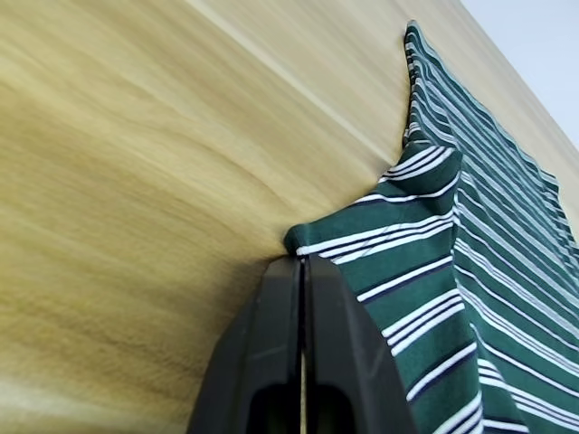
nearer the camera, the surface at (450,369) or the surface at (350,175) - the surface at (450,369)
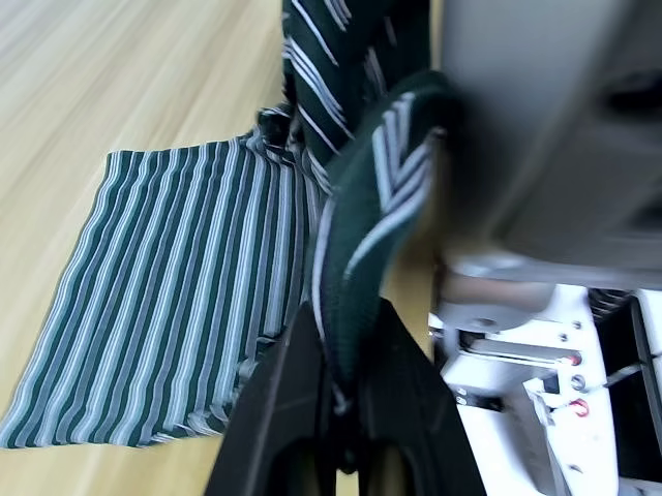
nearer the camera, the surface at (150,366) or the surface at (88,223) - the surface at (150,366)
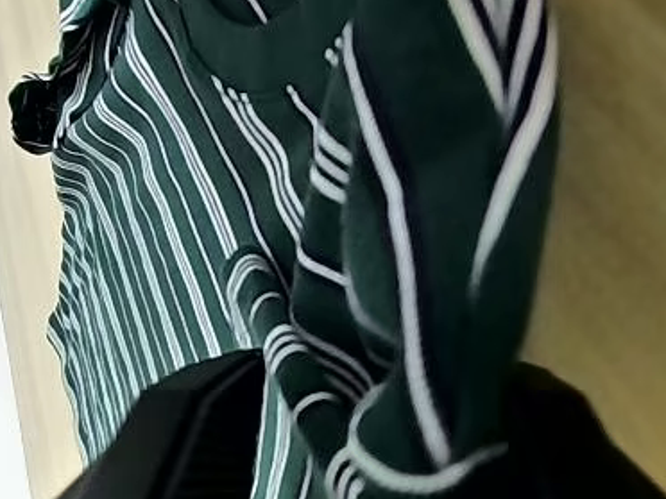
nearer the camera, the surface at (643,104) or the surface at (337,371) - the surface at (643,104)
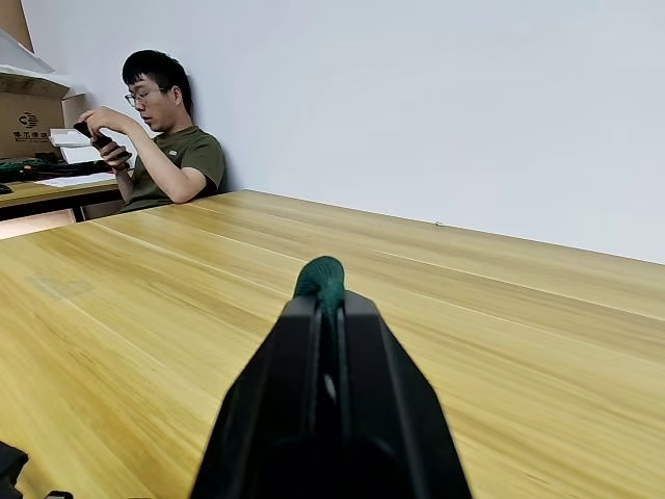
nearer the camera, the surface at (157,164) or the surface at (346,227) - the surface at (346,227)
